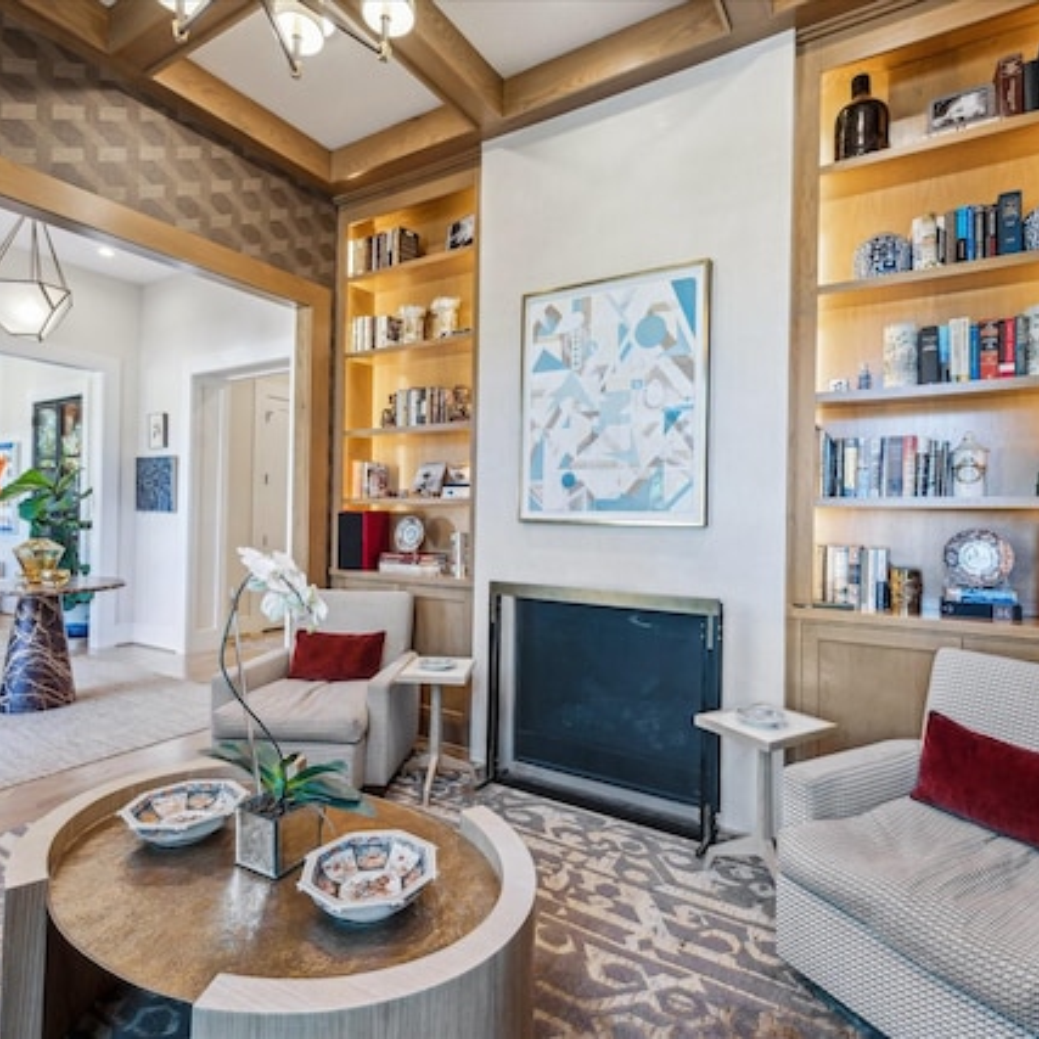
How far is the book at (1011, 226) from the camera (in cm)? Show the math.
Edges: (1008, 191), (1011, 253)
Real size ~ 20.7 cm
Size in pixels = sqrt((1011 - 1008)**2 + (253 - 191)**2) = 62 px
Focal length ~ 680 px
Depth = focal length * real size / size in pixels = 680 * 20.7 / 62 = 227.0 cm
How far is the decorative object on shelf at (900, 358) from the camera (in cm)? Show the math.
Edges: (899, 322), (898, 387)
Real size ~ 23.4 cm
Size in pixels = sqrt((899 - 898)**2 + (387 - 322)**2) = 65 px
Depth = focal length * real size / size in pixels = 680 * 23.4 / 65 = 244.8 cm
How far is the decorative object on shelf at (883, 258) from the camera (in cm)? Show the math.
Edges: (854, 255), (911, 255)
Real size ~ 20.9 cm
Size in pixels = 911 - 854 = 57 px
Depth = focal length * real size / size in pixels = 680 * 20.9 / 57 = 249.3 cm
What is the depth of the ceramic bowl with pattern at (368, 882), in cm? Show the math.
Edges: (299, 876), (437, 876)
Real size ~ 29.1 cm
Size in pixels = 437 - 299 = 138 px
Depth = focal length * real size / size in pixels = 680 * 29.1 / 138 = 143.4 cm
